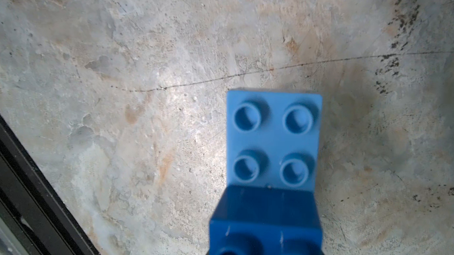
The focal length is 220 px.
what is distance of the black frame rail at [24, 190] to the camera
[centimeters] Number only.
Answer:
18.3
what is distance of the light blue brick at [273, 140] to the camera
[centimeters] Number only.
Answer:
7.2
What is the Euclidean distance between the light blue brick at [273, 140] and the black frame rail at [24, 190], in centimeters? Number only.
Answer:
23.2
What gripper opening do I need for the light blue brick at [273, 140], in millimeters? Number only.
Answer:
30
